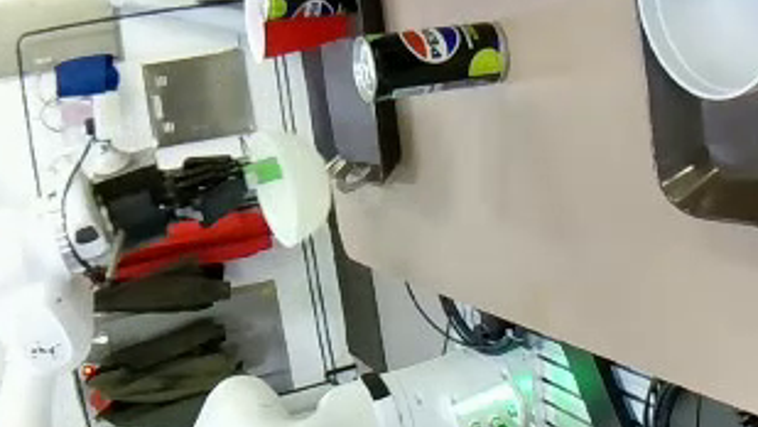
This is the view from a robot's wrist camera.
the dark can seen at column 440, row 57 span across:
5 cm
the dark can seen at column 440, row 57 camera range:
67 cm
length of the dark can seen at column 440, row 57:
12 cm
